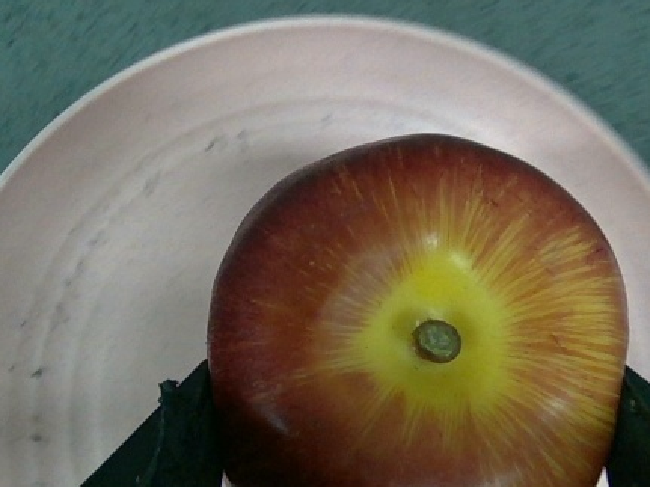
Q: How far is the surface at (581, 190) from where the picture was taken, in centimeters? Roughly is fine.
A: 19
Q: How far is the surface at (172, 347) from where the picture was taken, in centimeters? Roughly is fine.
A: 18
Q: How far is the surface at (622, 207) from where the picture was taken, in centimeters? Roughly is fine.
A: 19
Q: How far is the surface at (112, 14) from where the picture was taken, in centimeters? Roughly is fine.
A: 21
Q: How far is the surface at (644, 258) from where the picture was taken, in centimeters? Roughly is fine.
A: 18
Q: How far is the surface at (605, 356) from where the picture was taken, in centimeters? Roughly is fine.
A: 9
